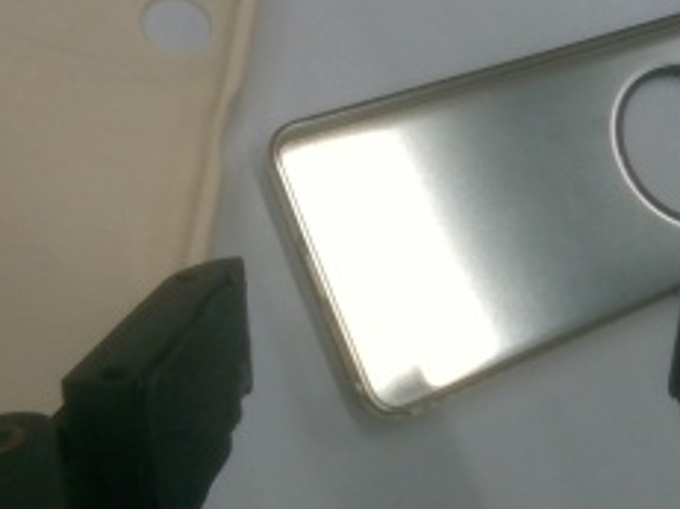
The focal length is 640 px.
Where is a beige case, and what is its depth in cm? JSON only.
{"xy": [4, 166], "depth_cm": 14.9}
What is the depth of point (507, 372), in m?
0.173
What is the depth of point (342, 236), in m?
0.168
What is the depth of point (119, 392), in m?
0.064
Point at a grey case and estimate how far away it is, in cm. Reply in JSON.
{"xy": [519, 228], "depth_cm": 18.3}
